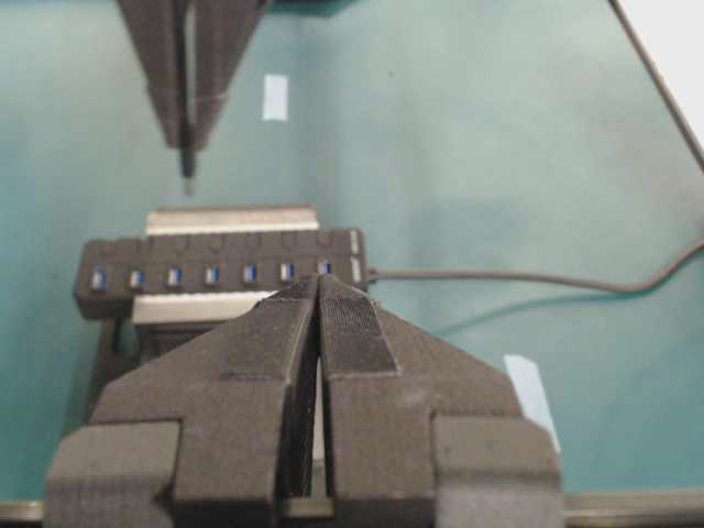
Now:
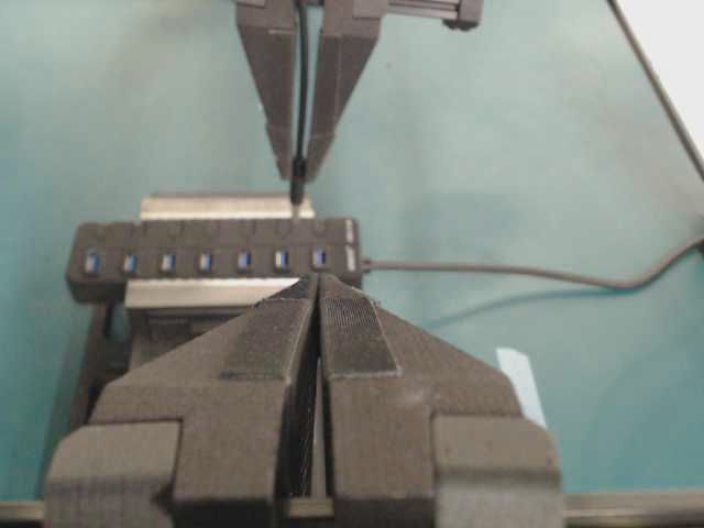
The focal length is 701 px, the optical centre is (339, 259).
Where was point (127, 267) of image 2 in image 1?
[133, 283]
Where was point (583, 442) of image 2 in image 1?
[594, 449]
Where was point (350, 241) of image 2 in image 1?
[355, 252]
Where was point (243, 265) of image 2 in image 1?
[249, 278]
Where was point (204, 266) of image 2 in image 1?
[210, 280]
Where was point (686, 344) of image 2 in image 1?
[696, 347]
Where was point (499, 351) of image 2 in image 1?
[507, 359]
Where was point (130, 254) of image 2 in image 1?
[136, 270]
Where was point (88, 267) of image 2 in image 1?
[95, 284]
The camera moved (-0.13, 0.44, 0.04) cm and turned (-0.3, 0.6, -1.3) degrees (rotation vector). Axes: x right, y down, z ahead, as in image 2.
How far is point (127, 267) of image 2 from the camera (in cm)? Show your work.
Same point in image 1: (133, 283)
Lens distortion: small
Without the rotation = (133, 283) rotated by (0.3, -0.6, 1.3) degrees = (125, 275)
Disparity in y = 275 - 267 = 8 px, too small to triangulate
Depth: about 38.8 cm
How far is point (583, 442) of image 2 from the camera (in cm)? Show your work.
Same point in image 1: (594, 449)
Lens distortion: small
Without the rotation = (594, 449) rotated by (0.3, -0.6, 1.3) degrees = (581, 450)
Disparity in y = 450 - 442 = 8 px, too small to triangulate
Depth: about 38.4 cm
